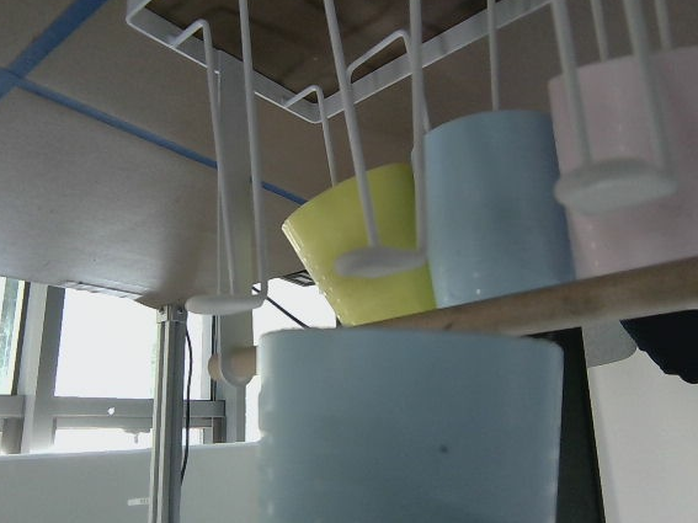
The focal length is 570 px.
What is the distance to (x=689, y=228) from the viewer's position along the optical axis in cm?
18.2

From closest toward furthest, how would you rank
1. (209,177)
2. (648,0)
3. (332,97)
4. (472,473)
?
1. (472,473)
2. (648,0)
3. (332,97)
4. (209,177)

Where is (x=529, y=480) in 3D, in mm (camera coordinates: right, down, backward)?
(30, 37, -96)

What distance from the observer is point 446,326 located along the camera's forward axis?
0.624 feet

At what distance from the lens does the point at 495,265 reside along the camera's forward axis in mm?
227

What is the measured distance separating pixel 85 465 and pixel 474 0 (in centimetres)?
193.3

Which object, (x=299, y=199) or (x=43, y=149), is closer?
(x=43, y=149)

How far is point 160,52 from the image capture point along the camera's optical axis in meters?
0.306

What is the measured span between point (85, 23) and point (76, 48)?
2.1cm

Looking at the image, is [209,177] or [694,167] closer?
[694,167]

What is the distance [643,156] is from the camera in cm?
18.6

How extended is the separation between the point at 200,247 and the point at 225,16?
1.177 ft

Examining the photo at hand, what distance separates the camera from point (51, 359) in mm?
2010

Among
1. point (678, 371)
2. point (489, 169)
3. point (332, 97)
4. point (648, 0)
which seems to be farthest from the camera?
point (678, 371)

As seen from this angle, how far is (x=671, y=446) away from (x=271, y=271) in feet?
6.472

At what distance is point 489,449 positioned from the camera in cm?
9.1

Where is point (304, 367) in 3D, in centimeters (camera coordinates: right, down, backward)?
(-0.8, 1.8, -9.9)

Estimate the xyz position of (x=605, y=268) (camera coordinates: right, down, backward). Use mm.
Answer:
(91, 3, -202)

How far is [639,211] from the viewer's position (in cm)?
18.9

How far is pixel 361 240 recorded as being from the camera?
268 millimetres

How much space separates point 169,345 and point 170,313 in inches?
1.79

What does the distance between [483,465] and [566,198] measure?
0.058 meters

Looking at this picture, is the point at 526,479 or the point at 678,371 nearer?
the point at 526,479
